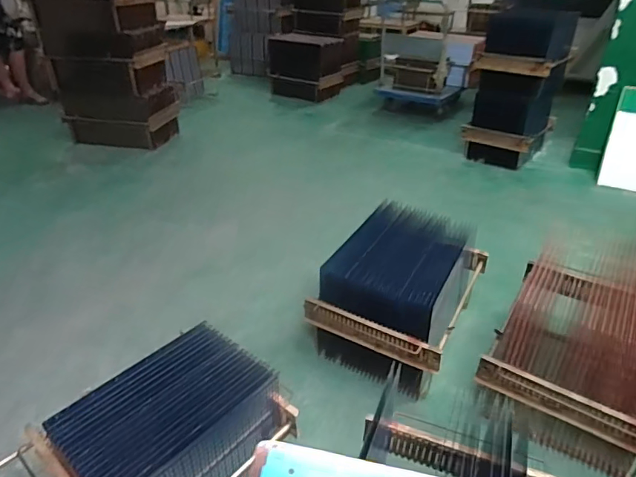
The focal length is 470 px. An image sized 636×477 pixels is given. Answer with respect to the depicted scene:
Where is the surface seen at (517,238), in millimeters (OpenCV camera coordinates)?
(868, -1, 2016)

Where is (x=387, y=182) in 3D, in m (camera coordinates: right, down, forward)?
(0.361, -0.291, 2.430)

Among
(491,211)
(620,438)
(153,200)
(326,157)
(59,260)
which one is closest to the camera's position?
(620,438)

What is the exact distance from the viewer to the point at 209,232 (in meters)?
2.095

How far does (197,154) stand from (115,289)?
4.035 feet

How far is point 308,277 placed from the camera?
64.55 inches

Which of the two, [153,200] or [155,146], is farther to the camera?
[155,146]

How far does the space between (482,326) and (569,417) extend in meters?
0.431

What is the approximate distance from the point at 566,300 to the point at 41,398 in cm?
134.5

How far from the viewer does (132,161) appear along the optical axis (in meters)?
2.598

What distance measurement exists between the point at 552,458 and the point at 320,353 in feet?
2.092

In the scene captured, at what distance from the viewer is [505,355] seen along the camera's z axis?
1.101 meters

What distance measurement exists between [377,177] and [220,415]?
1.812 meters

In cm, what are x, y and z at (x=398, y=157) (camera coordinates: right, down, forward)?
(45.7, -46.0, 264.3)

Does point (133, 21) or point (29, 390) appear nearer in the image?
point (29, 390)

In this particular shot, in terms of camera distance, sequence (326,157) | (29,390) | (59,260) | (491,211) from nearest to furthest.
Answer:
1. (29,390)
2. (59,260)
3. (491,211)
4. (326,157)

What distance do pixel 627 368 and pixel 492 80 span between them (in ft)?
5.923

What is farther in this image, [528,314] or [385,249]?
[385,249]

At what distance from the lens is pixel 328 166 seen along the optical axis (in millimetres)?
2608

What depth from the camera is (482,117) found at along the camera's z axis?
8.143 feet

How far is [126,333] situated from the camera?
147.8 cm

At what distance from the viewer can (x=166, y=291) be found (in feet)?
5.458

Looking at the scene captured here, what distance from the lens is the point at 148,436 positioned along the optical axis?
82.8 cm
